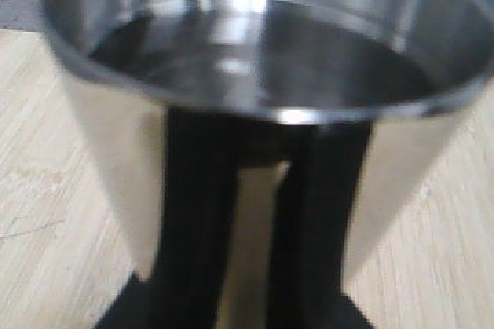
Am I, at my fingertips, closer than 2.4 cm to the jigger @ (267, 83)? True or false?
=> false
